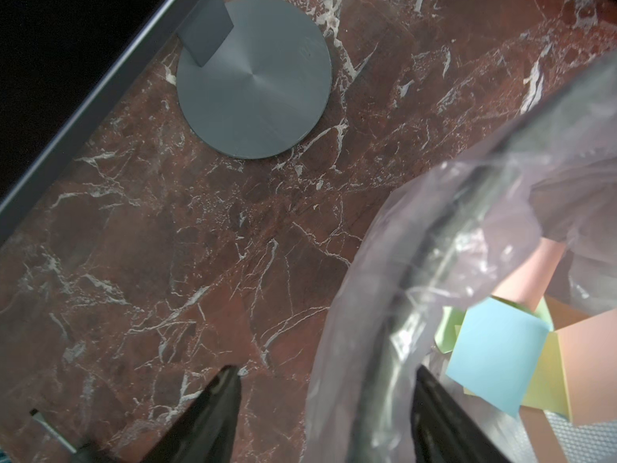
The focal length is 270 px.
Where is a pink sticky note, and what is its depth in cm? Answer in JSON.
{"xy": [521, 289], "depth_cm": 20.4}
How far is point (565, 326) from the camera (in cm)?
18.7
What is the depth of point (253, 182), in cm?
33.8
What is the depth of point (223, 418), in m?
0.081
